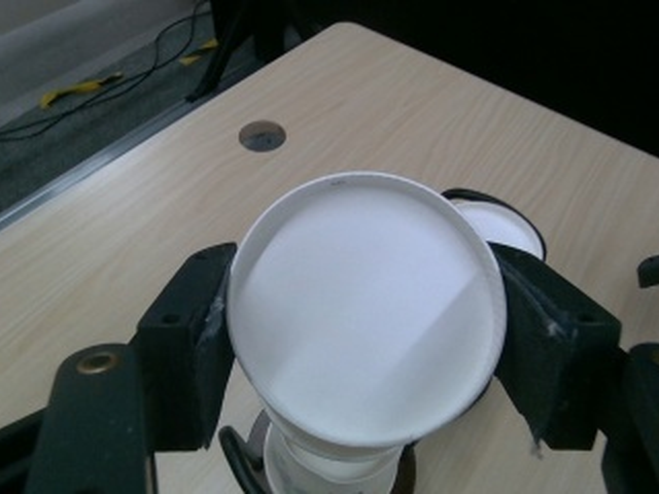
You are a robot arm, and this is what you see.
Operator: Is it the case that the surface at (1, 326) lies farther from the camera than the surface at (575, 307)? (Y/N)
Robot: Y.
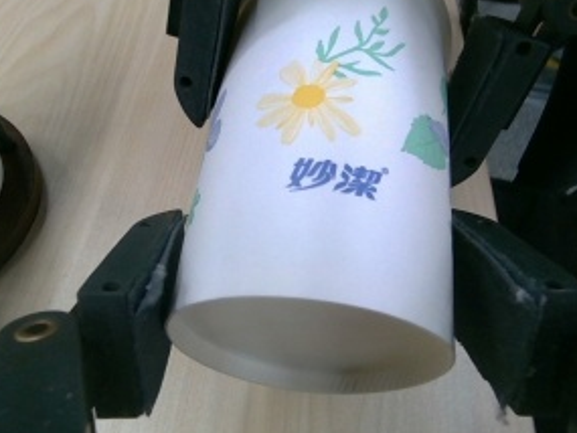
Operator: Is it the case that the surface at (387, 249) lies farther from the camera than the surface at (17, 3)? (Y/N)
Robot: N.
